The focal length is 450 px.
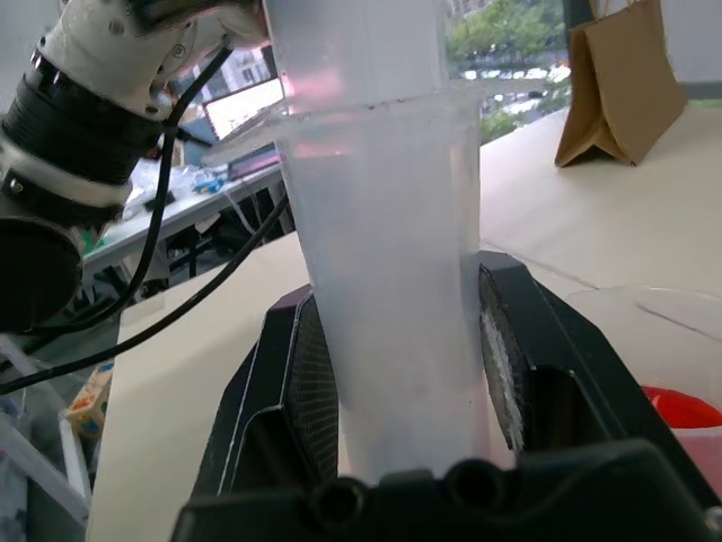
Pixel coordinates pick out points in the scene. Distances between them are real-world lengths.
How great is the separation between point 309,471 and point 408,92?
0.198ft

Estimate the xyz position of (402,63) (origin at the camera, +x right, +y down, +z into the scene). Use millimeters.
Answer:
(8, -33, 71)

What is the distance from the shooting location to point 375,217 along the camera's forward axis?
74mm

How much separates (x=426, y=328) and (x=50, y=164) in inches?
8.32

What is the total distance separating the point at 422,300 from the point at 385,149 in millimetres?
27

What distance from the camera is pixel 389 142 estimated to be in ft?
0.233

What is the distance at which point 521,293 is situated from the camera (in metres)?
0.073

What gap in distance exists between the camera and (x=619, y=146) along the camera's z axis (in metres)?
0.523

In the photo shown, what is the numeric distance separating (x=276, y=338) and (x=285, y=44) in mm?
49

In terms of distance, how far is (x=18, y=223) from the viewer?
0.208 m

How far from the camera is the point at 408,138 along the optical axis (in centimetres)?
7.1

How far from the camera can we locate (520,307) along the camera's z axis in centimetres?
7.0

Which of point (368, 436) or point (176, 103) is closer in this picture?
point (368, 436)

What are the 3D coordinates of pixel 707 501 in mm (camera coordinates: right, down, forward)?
(41, 27, 51)

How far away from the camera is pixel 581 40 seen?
48.9 centimetres

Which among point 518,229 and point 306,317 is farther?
point 518,229

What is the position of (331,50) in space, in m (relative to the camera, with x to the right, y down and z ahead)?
(-0.004, -0.035, 0.070)

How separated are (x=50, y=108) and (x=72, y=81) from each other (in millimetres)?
18

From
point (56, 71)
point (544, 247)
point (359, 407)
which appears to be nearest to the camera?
point (359, 407)

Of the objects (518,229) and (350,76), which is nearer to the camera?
(350,76)

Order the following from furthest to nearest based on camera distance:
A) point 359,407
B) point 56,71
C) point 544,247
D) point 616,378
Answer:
1. point 544,247
2. point 56,71
3. point 359,407
4. point 616,378

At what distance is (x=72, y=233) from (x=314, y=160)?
20.6 cm

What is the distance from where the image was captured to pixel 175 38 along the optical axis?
0.600 feet
